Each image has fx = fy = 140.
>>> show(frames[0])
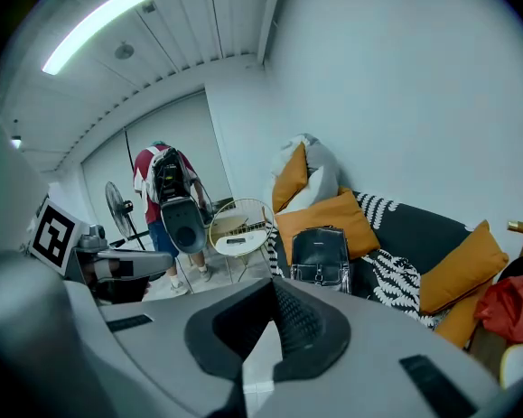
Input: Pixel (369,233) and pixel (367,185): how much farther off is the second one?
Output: 4.5 inches
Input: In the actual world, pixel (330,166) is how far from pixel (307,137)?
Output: 13.0 inches
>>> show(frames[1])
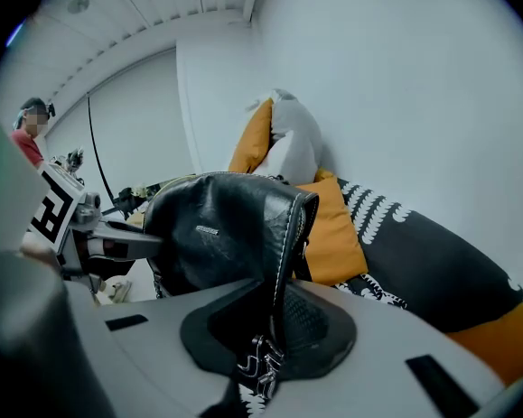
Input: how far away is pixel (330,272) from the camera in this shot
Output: 14.8 inches
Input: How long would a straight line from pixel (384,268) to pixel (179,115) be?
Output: 90.8 inches
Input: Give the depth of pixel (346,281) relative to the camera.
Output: 15.3 inches
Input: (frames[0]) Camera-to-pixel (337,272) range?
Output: 17.7 inches
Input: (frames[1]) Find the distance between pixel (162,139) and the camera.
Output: 59.3 inches
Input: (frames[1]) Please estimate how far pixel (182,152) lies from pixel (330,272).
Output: 79.7 inches
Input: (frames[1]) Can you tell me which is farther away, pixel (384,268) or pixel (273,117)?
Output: pixel (273,117)
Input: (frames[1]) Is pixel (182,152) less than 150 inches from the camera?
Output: yes
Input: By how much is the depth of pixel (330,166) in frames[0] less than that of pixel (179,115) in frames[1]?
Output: 27.0 inches
